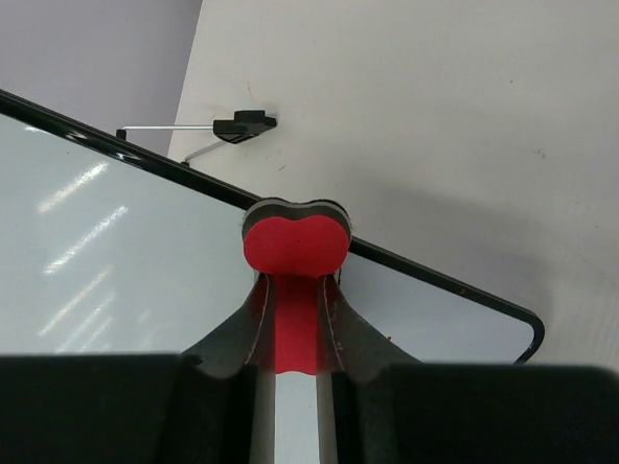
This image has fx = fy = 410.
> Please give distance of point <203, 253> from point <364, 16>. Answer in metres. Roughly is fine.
About 0.28 metres
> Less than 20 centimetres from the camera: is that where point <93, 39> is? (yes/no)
No
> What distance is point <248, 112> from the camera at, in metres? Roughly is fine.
About 0.40 metres
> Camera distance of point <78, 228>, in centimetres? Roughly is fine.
About 15 centimetres
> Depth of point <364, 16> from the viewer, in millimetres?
About 347 millimetres
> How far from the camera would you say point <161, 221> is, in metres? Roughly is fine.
About 0.15 metres
